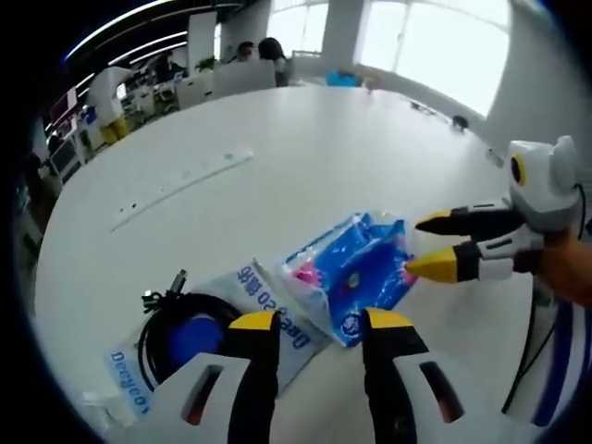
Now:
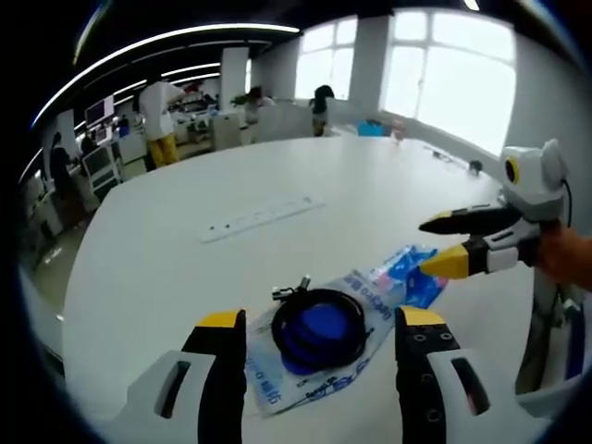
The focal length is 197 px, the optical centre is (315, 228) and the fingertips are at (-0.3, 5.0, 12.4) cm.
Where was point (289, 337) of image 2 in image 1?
[152, 357]
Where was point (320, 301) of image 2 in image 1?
[202, 309]
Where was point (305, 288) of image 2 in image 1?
[178, 291]
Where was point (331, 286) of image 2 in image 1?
[216, 287]
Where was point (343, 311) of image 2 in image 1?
[221, 326]
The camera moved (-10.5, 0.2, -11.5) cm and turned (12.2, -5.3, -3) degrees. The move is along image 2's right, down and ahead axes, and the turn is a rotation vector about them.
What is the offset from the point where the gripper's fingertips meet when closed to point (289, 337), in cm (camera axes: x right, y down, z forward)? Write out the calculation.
Same point in image 1: (152, 357)
Lens distortion: too large to triangulate
Depth by eye: about 19.9 cm
Right of the camera: about -3.0 cm
Down from the camera: about 12.6 cm
From the fingertips = (right, down, depth) - fingertips = (-3.0, 12.6, 19.9) - (-0.3, 5.0, 12.4) = (-2.7, 7.6, 7.5) cm
Between the fingers? no
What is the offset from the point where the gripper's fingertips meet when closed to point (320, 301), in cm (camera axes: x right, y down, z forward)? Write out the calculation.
Same point in image 1: (202, 309)
Lens distortion: too large to triangulate
Depth by eye: about 24.9 cm
Right of the camera: about 0.7 cm
Down from the camera: about 9.7 cm
From the fingertips = (right, down, depth) - fingertips = (0.7, 9.7, 24.9) - (-0.3, 5.0, 12.4) = (1.0, 4.7, 12.5) cm
Between the fingers? no
